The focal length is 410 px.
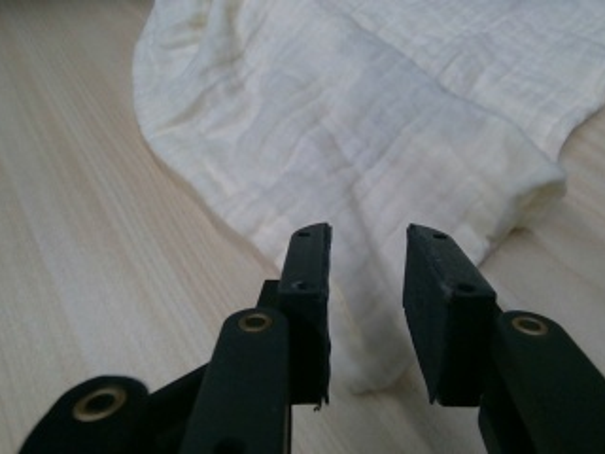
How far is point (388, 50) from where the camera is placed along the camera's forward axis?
0.192 metres

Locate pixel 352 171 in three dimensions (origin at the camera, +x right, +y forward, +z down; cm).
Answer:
(2.0, 16.2, -2.2)

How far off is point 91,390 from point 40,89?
206 millimetres

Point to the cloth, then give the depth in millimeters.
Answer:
(399, 97), 177 millimeters

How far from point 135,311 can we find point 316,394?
0.309 ft

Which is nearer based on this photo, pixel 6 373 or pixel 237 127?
pixel 6 373

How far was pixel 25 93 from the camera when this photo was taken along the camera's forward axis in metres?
0.216

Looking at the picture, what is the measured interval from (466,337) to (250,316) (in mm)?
38

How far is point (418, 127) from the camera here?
167 millimetres

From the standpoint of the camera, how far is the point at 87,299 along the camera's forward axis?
153 mm

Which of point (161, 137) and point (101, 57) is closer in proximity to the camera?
point (161, 137)

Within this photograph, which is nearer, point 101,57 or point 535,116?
point 535,116

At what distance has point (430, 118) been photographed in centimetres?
16.8

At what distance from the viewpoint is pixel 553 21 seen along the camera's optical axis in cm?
18.6

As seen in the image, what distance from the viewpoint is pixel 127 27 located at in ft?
0.756

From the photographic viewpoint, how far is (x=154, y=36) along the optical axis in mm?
223

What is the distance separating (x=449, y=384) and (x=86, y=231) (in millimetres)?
150

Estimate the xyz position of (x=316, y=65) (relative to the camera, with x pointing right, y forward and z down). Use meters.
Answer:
(0.007, 0.194, -0.077)
